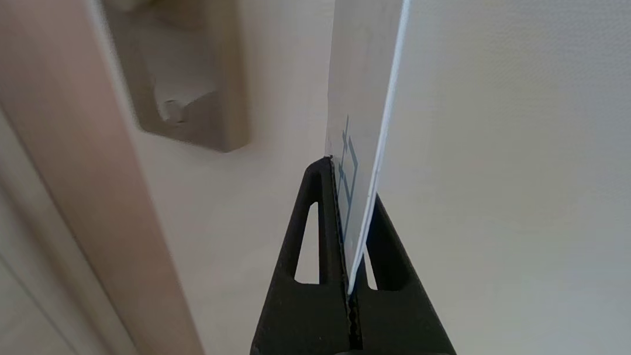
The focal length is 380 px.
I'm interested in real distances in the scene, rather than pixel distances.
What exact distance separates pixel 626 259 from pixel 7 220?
63.8cm

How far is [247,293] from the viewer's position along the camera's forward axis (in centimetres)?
31.5

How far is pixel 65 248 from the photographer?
612 mm

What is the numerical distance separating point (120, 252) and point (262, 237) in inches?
17.16

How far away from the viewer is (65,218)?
621 mm

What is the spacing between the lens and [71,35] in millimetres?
340

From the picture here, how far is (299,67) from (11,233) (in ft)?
1.747

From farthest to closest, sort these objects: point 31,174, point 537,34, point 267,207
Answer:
1. point 31,174
2. point 267,207
3. point 537,34

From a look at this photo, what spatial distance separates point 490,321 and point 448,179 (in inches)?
3.11

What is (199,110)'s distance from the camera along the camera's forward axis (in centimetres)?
19.1

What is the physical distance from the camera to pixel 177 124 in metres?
0.204

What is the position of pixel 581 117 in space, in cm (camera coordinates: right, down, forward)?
(10.0, -2.2, 14.5)

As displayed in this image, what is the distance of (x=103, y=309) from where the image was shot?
0.738 m

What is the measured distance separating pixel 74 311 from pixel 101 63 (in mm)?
504

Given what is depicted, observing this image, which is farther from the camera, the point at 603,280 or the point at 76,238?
the point at 76,238

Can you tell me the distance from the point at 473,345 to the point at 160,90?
21.5cm

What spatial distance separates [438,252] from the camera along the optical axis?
0.558 feet

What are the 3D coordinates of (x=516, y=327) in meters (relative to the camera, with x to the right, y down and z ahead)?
(0.095, 0.071, 0.177)

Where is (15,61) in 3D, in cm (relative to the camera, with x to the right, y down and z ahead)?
(-33.8, -13.1, 40.1)

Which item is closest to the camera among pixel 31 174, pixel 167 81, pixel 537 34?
pixel 537 34

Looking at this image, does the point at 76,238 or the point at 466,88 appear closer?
the point at 466,88

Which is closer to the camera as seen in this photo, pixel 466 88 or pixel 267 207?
pixel 466 88

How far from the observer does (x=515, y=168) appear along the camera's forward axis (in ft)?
0.520
